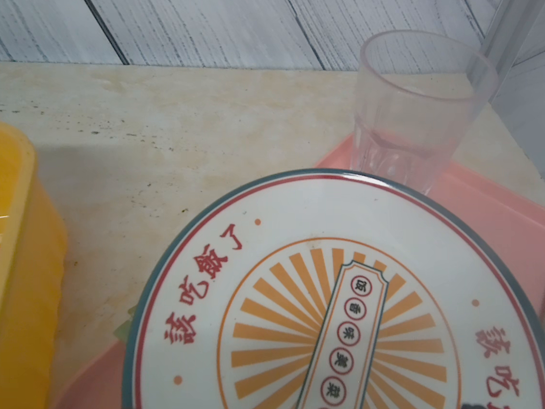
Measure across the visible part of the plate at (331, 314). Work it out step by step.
Actual size ≈ 20.0 cm
Edges: (131, 332), (542, 335)
Size in pixels = √((542 − 131)² + (335 − 332)²) = 411 px
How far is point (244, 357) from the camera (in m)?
0.159
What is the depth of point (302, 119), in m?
0.320
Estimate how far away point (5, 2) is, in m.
0.330
